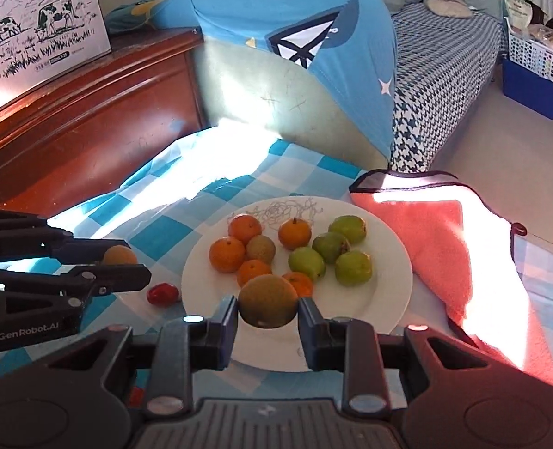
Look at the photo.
What's the distance to the red tomato seen at (163, 294) from the camera position, in centimetres?
approximately 29.0 centimetres
Say the depth of the spot at pixel (420, 255). Use centimetres.
approximately 29.9 centimetres
Taking the spot at pixel (506, 282) as the reference, how far behind it is the spot at pixel (343, 114) in depth, in centimetres?
approximately 17.5 centimetres
Looking at this photo, what's the depth of the spot at pixel (410, 357), in centimetres?
approximately 7.8 centimetres
Relative to the camera, is the spot at pixel (241, 217) farther off than the spot at pixel (501, 332)? Return a boolean.
true
Would the spot at pixel (175, 310) be more than 20 centimetres from the camera in this shot? Return a boolean.
true
